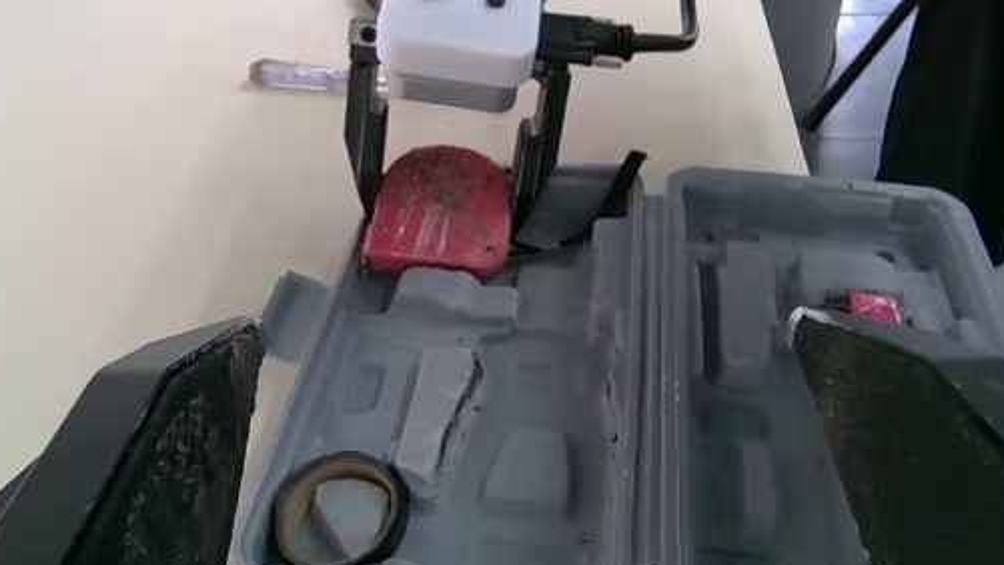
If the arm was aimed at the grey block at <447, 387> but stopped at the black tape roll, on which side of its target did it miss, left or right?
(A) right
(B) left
(B)
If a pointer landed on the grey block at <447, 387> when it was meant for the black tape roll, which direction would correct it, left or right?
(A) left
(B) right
(A)
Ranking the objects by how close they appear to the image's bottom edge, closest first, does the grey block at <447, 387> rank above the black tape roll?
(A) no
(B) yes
(A)
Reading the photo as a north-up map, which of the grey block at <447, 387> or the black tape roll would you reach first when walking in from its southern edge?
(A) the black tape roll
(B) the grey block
(A)
